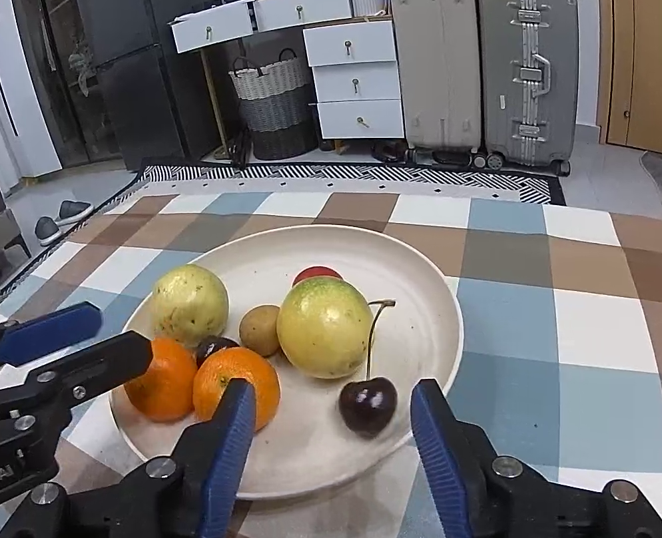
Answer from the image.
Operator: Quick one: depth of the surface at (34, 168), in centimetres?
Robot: 297.6cm
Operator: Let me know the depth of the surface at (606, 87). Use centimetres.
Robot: 166.1cm
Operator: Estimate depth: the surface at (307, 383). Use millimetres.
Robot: 236mm
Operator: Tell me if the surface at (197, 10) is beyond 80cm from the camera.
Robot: Yes
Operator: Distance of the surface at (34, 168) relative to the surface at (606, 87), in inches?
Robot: 173.3in
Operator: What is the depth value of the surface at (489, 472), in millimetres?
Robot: 73mm
